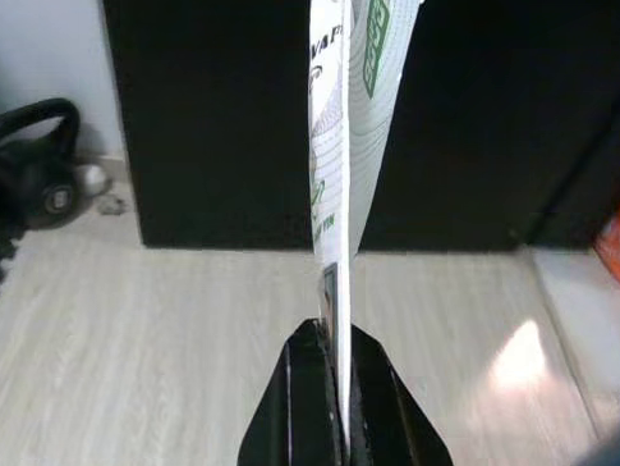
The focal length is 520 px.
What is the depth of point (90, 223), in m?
1.02
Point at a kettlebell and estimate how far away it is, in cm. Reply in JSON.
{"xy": [32, 170], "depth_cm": 94.8}
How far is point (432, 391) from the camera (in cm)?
91.8
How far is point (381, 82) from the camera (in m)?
0.12
